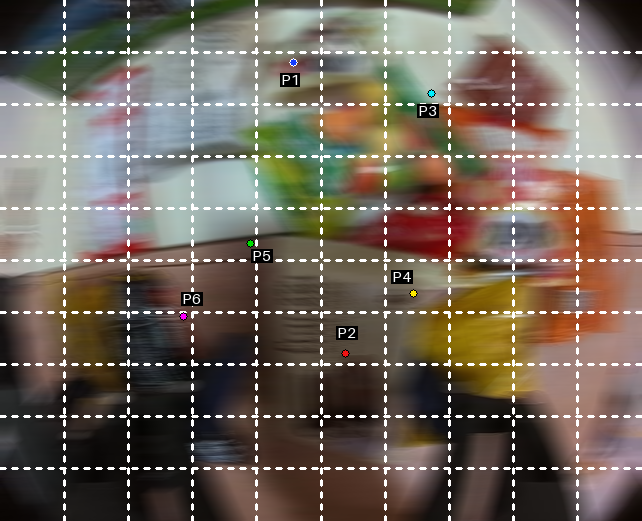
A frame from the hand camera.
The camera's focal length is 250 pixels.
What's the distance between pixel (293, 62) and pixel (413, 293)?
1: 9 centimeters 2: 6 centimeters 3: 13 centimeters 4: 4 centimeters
3
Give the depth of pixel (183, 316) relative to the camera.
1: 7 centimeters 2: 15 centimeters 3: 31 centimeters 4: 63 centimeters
2
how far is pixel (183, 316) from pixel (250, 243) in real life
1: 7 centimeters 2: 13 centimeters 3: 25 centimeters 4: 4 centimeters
1
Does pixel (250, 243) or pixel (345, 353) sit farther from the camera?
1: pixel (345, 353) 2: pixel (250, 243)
2
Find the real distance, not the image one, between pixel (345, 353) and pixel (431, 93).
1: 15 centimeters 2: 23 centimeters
1
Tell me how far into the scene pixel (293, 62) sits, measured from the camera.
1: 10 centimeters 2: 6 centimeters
1
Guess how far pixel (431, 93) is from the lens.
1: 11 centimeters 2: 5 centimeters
1
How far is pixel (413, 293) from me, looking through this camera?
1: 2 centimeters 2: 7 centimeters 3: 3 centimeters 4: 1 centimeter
2
